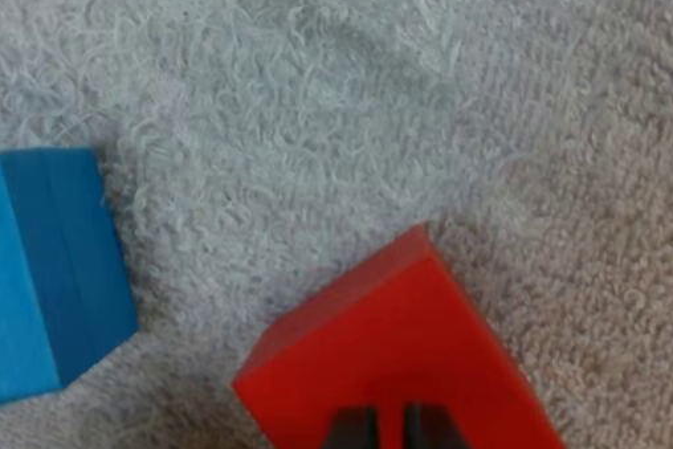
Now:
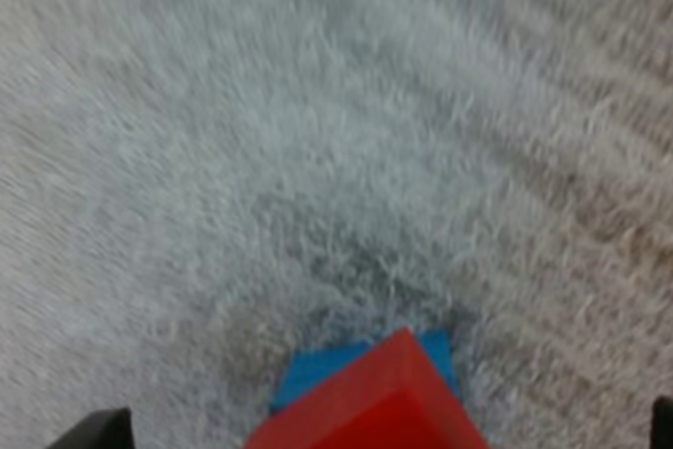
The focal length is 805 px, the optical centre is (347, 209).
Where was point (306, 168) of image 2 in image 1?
out of view
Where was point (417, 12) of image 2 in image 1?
out of view
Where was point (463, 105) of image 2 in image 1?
out of view
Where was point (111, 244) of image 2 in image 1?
out of view
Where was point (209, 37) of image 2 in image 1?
out of view
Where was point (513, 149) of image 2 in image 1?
out of view
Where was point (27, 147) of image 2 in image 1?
out of view
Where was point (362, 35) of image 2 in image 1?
out of view
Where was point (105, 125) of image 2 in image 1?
out of view
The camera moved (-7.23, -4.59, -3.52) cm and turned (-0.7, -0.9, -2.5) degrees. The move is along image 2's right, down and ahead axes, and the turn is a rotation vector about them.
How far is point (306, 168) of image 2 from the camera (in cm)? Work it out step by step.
Same point in image 1: out of view, so can't triangulate
Estimated depth ≈ 19.4 cm
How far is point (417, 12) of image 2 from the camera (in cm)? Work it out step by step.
Same point in image 1: out of view, so can't triangulate
Estimated depth ≈ 18.7 cm
